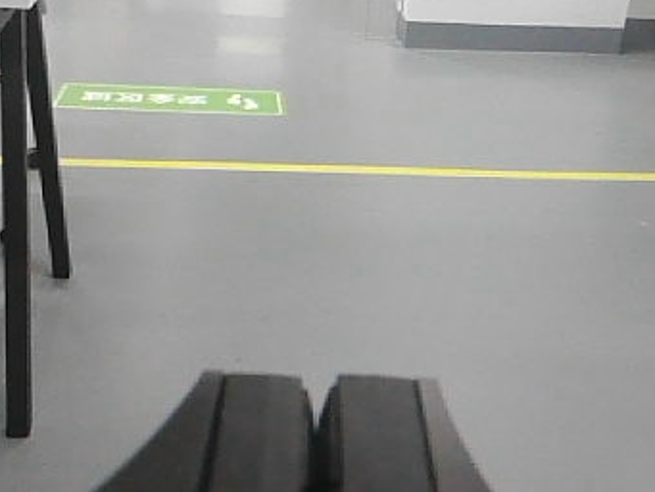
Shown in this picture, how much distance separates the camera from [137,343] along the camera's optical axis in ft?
5.920

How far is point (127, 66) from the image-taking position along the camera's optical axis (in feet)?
11.021

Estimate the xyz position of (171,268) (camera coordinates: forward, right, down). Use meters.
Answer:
(2.074, -0.339, 0.048)

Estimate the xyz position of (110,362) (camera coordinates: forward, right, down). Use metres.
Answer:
(1.745, -0.398, 0.213)

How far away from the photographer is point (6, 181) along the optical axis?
4.896 ft

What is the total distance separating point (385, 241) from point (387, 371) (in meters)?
0.499

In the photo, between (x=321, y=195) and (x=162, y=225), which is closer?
(x=162, y=225)

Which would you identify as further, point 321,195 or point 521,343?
point 321,195

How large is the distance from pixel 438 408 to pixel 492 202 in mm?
2452

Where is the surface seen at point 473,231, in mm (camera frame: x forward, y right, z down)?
(2355, 359, -36)

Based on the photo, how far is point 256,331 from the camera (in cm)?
187.0

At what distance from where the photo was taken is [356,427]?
10.6 cm

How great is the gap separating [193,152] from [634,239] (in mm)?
1199

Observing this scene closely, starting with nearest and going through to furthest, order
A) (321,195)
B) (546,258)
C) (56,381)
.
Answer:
1. (56,381)
2. (546,258)
3. (321,195)

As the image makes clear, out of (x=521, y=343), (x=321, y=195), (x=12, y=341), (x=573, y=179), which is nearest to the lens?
(x=12, y=341)

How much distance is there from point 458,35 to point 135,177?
6.035ft

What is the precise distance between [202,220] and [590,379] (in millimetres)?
979

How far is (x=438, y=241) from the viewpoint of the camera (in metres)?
2.294

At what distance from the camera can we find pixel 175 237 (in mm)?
2210

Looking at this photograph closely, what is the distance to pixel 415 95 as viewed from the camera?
10.836 feet

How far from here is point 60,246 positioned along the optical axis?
195.6cm

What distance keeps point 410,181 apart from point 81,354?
1.154m
